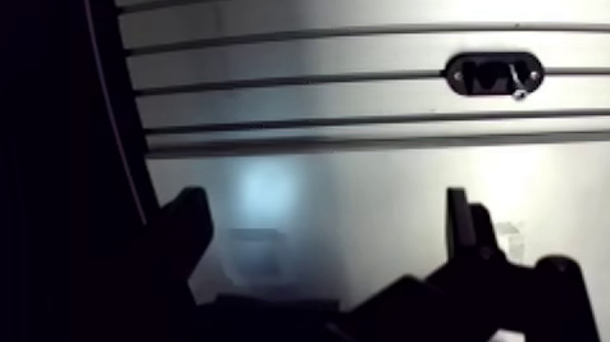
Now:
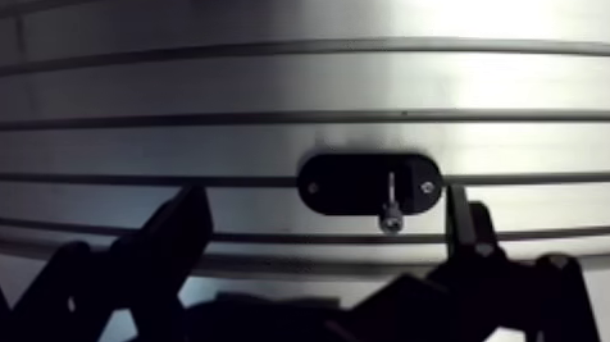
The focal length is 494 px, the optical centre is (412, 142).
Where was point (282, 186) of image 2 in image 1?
[433, 76]
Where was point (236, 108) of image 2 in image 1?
[402, 21]
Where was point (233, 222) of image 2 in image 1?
[391, 107]
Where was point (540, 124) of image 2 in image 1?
[605, 34]
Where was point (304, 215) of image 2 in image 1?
[448, 98]
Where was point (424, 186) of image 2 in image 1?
[532, 74]
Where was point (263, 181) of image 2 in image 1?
[417, 74]
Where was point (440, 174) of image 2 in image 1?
[542, 67]
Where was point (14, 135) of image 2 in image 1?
[193, 52]
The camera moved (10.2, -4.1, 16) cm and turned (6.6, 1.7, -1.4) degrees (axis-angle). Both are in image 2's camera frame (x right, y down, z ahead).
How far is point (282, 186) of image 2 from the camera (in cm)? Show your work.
Match in image 1: (433, 76)
Lens distortion: small
Without the rotation = (433, 76) rotated by (-6.6, -1.7, 1.4) degrees = (419, 134)
Shift in x = 419 − 282 = 137 px
Pixels from centre = 419 − 412 = 7 px
Depth = (focal length × move right − pixels from centre × move ahead) / shift = (494 × 10.2 − 7 × 16) / 137 = (5038.8 − 112) / 137 = 4926.8 / 137 = 36.0 cm
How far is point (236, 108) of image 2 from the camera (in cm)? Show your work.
Match in image 1: (402, 21)
Lens distortion: too large to triangulate
Depth ≈ 33.3 cm
